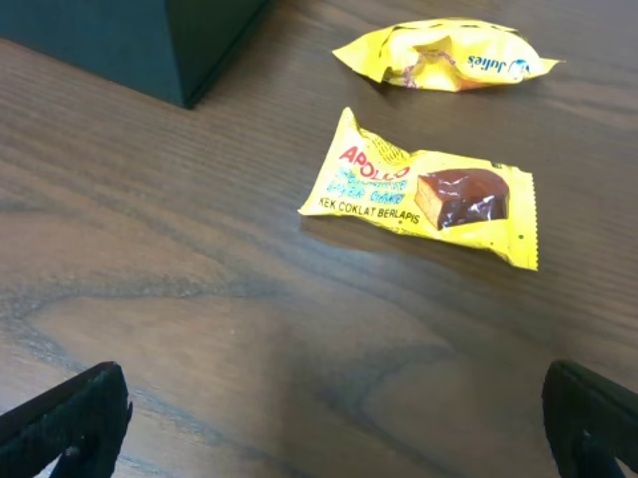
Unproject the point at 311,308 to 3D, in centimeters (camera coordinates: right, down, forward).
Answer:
(-0.3, 3.0, 18.8)

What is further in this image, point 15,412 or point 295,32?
point 295,32

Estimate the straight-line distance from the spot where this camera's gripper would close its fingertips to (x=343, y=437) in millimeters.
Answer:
82

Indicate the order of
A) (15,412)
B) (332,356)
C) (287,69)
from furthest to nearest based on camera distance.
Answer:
(287,69) → (332,356) → (15,412)

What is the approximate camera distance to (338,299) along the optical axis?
0.627 feet

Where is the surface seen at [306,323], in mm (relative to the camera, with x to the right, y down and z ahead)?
(-5, 36, 185)

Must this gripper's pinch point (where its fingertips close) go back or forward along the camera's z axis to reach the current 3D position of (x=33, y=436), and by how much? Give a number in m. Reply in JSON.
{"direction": "back", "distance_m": 0.023}

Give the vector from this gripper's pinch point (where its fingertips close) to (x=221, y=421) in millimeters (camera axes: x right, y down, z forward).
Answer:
(-39, 34, 68)

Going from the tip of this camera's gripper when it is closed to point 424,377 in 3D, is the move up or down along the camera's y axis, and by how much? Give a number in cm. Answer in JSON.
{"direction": "down", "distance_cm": 2.4}

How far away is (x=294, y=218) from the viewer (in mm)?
208

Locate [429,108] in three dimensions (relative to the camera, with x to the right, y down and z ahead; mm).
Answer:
(66, -77, 253)

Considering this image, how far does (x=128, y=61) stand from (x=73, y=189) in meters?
0.068

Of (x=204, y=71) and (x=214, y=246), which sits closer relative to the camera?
(x=214, y=246)

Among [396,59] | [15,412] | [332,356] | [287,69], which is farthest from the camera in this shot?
[287,69]

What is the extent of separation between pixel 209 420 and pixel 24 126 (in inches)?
6.65

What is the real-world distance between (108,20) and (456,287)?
0.652ft

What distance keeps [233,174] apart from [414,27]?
0.414 feet

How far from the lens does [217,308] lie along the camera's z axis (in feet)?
0.600

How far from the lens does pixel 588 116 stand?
0.267 meters

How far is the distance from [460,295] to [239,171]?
0.401 ft

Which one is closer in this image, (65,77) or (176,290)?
(176,290)

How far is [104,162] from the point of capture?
209mm

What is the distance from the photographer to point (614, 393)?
0.073 meters

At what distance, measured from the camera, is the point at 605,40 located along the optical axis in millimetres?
306

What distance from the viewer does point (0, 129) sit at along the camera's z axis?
211 millimetres

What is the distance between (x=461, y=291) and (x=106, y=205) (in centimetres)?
16.9

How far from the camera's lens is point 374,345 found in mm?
183
